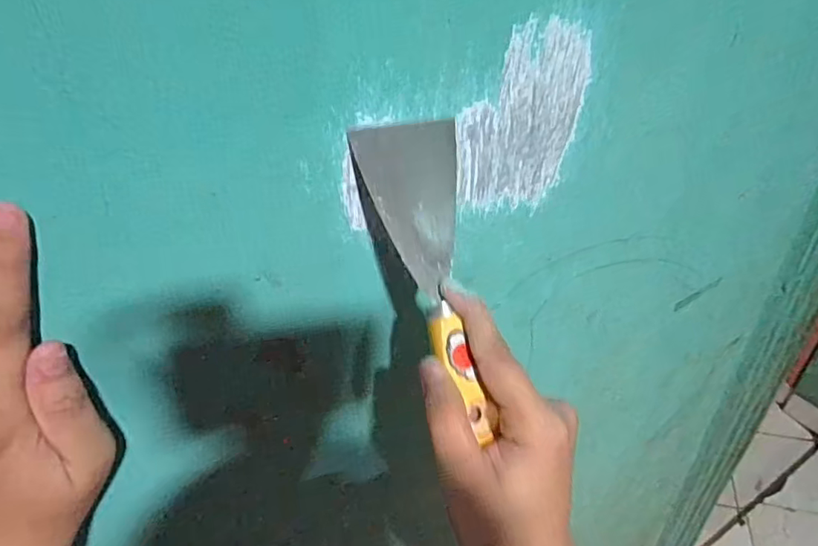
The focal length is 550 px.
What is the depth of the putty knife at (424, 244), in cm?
26.9
